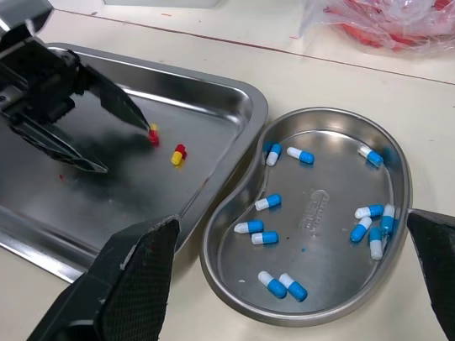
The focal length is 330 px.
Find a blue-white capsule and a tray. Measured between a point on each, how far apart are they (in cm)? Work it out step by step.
Blue-white capsule: at (358, 233), depth: about 21.4 cm
Tray: at (323, 193), depth: about 24.3 cm
Gap across the image: about 3.2 cm
Depth gap = 24.3 - 21.4 = 2.9 cm
Straight-line distance = sqrt(gap across the image^2 + depth gap^2) = sqrt(3.2^2 + 2.9^2) = 4.3 cm
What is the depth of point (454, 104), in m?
0.290
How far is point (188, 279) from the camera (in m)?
0.207
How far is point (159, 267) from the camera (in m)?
0.083
